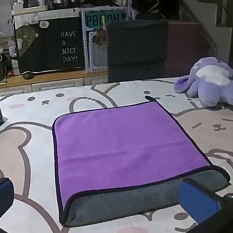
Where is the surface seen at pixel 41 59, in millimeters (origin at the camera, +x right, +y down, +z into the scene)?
(-703, -540, 2243)

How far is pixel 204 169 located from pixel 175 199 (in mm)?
84

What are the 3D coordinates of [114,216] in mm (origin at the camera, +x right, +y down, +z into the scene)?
(-1, 154, 364)

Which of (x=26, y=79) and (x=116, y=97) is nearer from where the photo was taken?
(x=116, y=97)

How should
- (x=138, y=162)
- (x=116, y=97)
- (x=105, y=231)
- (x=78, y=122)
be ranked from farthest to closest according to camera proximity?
(x=116, y=97), (x=78, y=122), (x=138, y=162), (x=105, y=231)

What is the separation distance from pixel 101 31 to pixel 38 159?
74.38 inches

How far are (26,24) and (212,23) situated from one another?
1849 millimetres

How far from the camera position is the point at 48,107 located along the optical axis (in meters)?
0.68

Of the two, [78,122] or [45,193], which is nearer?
[45,193]

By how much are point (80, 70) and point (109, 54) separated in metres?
1.03

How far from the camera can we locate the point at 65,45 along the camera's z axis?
7.292 feet

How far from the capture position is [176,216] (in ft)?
1.22

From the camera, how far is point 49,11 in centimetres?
204.1

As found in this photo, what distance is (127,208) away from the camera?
37.0cm

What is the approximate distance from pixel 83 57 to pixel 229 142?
196.4cm

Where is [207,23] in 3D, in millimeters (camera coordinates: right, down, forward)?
(949, -956, 2342)

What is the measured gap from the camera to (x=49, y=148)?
0.52 metres

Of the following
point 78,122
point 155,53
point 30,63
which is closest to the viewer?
point 78,122

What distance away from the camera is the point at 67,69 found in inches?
92.21

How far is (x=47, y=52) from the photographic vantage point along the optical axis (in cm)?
222.3

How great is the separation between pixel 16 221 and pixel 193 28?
213.7cm

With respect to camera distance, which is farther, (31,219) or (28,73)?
(28,73)

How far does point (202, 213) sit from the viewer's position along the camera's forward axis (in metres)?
0.11
